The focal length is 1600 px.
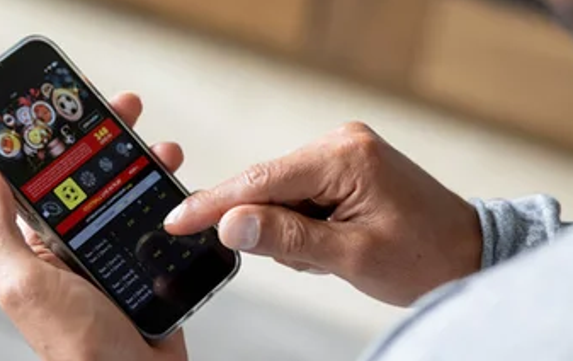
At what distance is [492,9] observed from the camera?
5.71ft

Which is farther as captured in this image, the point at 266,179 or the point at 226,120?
the point at 226,120

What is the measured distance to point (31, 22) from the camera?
1871 millimetres

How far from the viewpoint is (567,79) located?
1769 millimetres

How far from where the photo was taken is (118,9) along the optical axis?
1.90 m

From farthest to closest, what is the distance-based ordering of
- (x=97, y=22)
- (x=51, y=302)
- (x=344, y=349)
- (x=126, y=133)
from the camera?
(x=97, y=22) > (x=344, y=349) > (x=126, y=133) > (x=51, y=302)

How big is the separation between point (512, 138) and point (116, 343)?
108 cm

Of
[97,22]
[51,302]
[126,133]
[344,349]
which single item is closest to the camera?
[51,302]

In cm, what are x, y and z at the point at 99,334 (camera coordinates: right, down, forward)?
(-9, 8, 82)

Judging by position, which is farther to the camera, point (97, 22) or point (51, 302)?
point (97, 22)

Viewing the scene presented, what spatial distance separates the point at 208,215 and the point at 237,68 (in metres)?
0.95

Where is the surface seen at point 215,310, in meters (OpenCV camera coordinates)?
(-0.07, 0.13, 1.60)

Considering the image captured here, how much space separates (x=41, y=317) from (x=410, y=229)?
8.3 inches

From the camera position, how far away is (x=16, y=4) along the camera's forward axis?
1.89m

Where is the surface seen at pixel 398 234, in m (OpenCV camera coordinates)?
(0.06, 0.03, 0.89)

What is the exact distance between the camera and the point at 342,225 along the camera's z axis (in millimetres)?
899

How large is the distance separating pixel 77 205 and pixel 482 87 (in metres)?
0.94

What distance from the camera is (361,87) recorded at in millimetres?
1845

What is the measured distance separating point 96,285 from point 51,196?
62 mm

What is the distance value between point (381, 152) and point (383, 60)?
2.99 ft

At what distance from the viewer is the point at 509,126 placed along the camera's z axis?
1.82 m

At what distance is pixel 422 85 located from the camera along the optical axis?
1.81m
